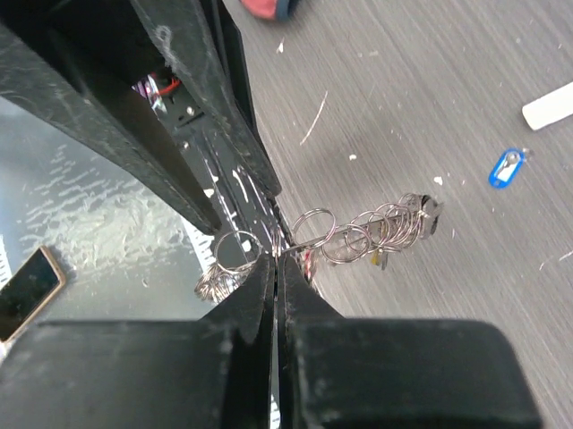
Operator: Need the closer of the blue-tagged key and the phone to the camera.
Robot: The blue-tagged key is closer.
Operator: length the blue-tagged key please
Answer in cm.
Robot: Estimated 5.0 cm.
Operator: Give me the width of the blue-tagged key, please. Answer in cm.
Robot: Looks like 2.3 cm.
Operator: Calculate the distance from the phone at (27, 290) to the blue-tagged key at (508, 166). Answer in cm.
Robot: ~71.5 cm
